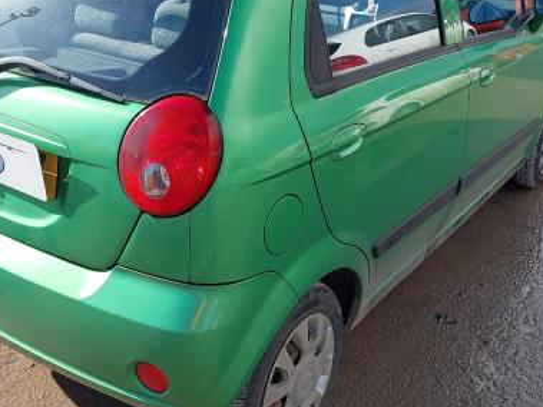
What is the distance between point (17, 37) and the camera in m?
1.95

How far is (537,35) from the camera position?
3.58 m

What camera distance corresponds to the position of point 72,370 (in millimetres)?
1956

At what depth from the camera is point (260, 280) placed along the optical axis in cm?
185

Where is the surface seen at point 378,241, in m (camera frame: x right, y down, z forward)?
(0.35, 0.12, 2.40)

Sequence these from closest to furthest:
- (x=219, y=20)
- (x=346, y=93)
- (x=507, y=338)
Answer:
1. (x=219, y=20)
2. (x=346, y=93)
3. (x=507, y=338)

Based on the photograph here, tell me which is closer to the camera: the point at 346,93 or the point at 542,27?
the point at 346,93

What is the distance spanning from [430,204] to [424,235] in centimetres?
14

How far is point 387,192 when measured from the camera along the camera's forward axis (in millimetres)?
2369

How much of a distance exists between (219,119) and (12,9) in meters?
0.78

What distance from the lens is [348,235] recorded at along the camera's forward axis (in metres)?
2.20

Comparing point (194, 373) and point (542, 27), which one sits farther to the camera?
point (542, 27)

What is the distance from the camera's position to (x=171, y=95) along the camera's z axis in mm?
1712

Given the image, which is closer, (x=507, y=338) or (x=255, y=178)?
(x=255, y=178)

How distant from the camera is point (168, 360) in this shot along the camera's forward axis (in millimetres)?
1766

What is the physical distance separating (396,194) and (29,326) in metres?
1.24

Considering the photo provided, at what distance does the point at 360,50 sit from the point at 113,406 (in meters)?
1.47

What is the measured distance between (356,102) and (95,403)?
1.38 metres

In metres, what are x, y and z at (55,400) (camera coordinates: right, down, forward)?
(-0.76, 0.69, 2.50)

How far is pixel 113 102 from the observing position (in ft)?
5.73

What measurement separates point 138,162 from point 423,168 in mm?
1236

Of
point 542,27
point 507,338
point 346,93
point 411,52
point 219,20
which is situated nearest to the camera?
point 219,20

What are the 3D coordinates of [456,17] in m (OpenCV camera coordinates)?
(0.70, -0.71, 2.78)
